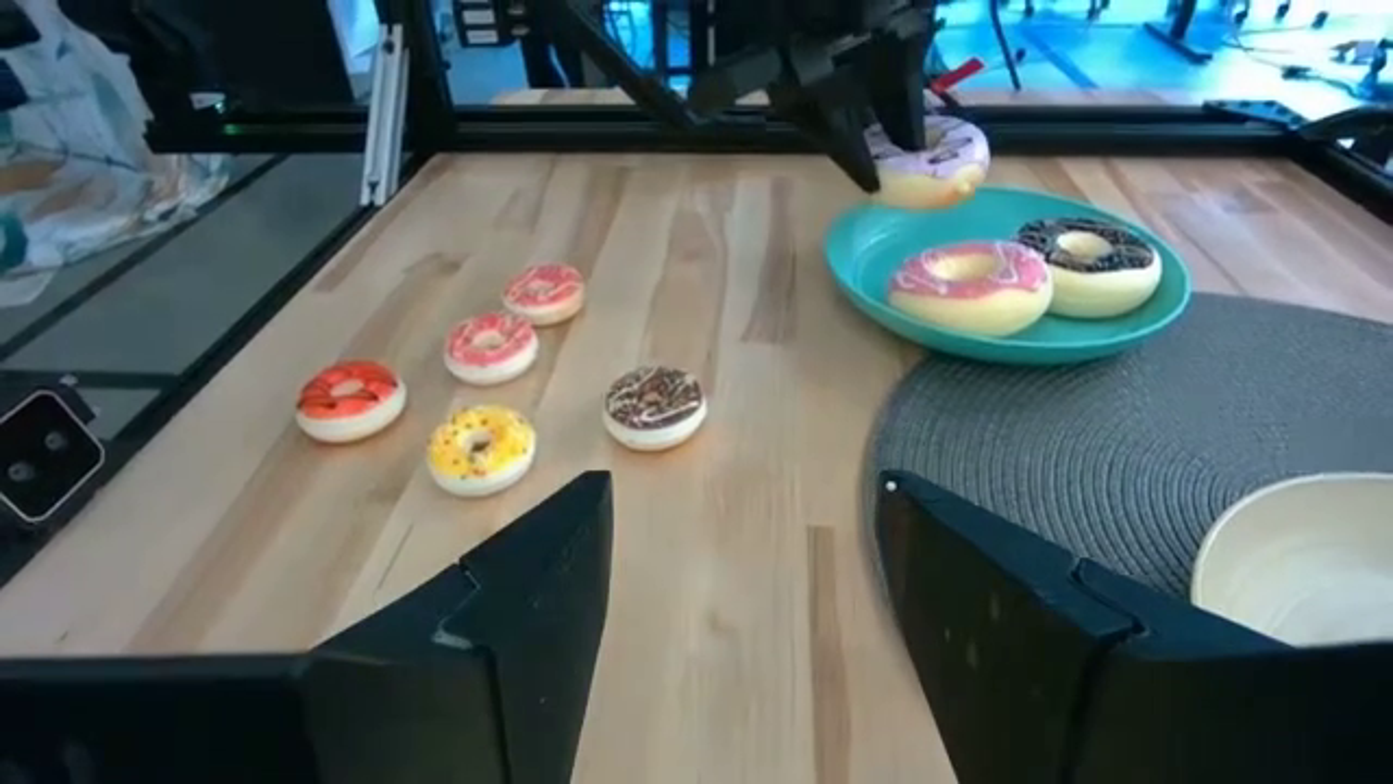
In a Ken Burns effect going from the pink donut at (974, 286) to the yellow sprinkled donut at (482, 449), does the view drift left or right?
Left.
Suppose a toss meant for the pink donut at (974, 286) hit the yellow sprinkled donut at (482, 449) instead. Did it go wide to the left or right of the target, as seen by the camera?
Left.
